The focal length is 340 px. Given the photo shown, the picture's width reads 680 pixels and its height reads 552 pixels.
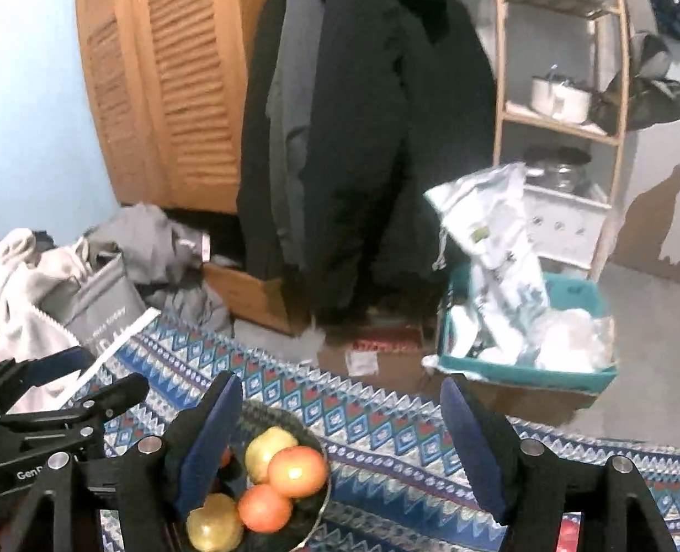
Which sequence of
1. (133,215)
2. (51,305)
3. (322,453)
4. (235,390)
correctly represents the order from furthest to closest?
(133,215)
(51,305)
(322,453)
(235,390)

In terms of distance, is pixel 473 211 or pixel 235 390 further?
pixel 473 211

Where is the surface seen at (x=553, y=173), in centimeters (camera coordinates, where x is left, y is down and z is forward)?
(-51.6, -25.4, 68.4)

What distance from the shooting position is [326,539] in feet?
0.985

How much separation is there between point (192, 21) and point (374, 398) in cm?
87.3

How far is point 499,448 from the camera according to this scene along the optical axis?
0.233 feet

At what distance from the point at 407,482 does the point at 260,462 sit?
0.178 meters

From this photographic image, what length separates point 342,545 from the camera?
28.8 cm

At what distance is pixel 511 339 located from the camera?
56.6cm

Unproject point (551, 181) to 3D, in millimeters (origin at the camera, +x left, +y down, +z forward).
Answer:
(-514, -238, 693)

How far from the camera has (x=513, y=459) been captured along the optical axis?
0.219 ft

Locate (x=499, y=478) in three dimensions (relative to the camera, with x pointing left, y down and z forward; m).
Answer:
(-0.037, 0.047, 0.062)

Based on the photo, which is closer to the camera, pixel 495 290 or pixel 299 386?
pixel 299 386

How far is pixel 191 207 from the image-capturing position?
3.048 ft

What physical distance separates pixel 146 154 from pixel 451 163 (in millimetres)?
874

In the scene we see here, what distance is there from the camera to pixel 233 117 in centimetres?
69.3

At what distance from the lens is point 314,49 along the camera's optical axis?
51.2 centimetres

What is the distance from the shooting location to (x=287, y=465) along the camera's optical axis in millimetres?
320

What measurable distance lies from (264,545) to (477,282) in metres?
0.528

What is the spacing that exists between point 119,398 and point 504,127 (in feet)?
3.380

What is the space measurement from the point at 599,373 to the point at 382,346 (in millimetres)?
530

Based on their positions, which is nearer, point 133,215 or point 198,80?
point 198,80

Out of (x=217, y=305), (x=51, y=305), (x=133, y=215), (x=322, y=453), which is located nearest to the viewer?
(x=322, y=453)
